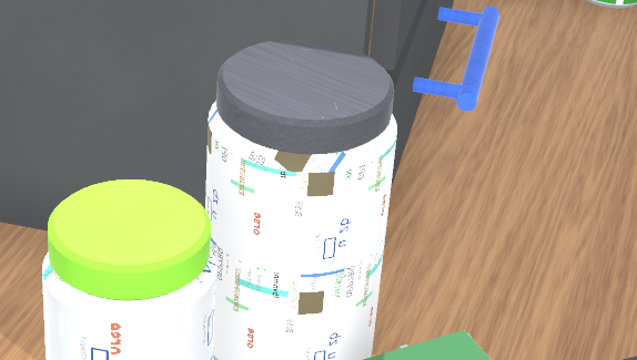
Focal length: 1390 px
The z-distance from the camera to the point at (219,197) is 54.5cm.
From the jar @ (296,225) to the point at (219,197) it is 3.5cm.
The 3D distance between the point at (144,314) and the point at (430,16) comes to 34.9cm.
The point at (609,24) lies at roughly 95.4cm from the camera.
